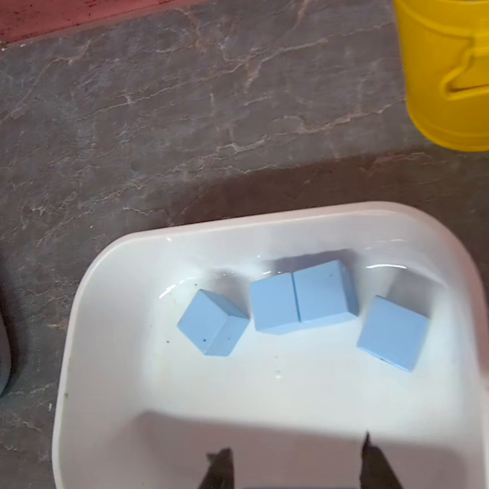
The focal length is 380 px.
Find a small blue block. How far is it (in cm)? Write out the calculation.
Pixel: (213, 322)
Opposite edges: (187, 308), (238, 340)
Size in pixels = √((238 − 187)² + (340 − 308)²) = 60 px
Physical size ≈ 3.9 cm
Depth = focal length × physical size ÷ size in pixels = 380 × 3.9 ÷ 60 = 24.7 cm
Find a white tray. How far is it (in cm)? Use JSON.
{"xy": [152, 405], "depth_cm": 28.5}
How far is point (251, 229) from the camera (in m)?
0.217
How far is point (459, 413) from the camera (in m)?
0.206
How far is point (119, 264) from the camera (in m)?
0.259
